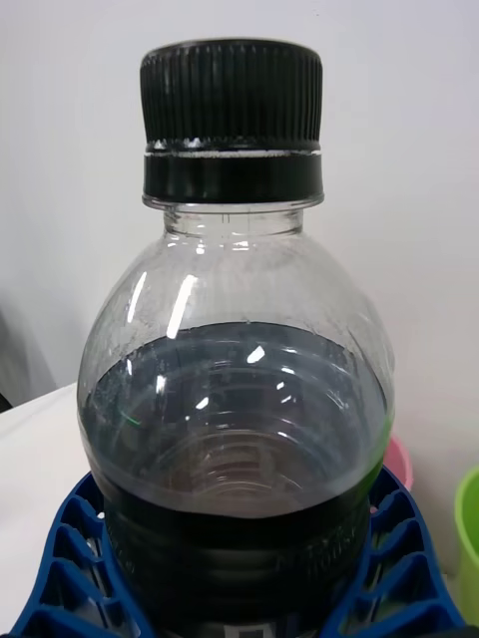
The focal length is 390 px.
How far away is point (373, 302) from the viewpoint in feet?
1.313

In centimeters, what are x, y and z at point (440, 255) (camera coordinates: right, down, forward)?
(17.8, -5.8, 33.8)

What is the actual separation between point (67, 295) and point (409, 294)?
2.972 feet

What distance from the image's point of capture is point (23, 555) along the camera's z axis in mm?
531

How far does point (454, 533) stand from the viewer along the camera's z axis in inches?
16.60

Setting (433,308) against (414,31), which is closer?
(414,31)

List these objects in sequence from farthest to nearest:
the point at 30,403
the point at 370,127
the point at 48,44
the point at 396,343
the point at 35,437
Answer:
the point at 30,403
the point at 35,437
the point at 48,44
the point at 396,343
the point at 370,127

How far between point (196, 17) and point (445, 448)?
0.541m

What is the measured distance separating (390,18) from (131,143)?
0.423 metres

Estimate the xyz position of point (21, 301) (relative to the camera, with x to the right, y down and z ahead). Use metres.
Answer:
(-0.753, -0.072, 1.372)

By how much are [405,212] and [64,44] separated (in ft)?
2.089

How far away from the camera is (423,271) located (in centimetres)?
35.4

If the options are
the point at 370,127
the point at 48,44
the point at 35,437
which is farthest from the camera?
the point at 35,437

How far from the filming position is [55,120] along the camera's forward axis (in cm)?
75.3

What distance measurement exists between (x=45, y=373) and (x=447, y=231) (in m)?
1.481

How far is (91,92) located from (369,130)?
507 millimetres

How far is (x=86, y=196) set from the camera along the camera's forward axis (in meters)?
0.775

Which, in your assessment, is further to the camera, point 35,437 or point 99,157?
point 35,437

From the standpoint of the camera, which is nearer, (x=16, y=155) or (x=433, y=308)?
(x=433, y=308)

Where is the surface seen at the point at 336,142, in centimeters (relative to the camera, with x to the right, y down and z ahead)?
(9.7, -17.3, 37.4)

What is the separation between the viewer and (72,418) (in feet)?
2.807

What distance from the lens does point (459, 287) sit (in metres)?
0.336

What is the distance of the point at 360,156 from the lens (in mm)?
361
